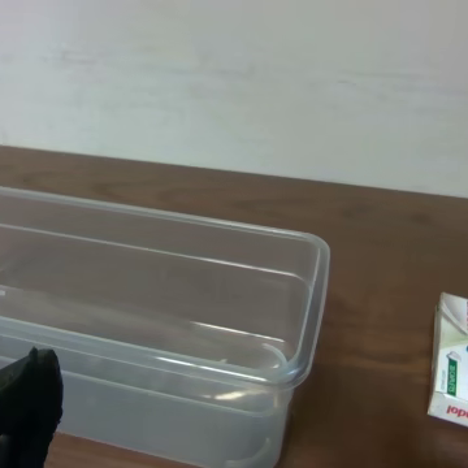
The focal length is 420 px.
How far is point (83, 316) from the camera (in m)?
0.352
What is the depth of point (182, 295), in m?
0.343
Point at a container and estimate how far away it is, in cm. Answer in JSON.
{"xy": [170, 299], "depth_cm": 34.8}
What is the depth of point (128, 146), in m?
0.654
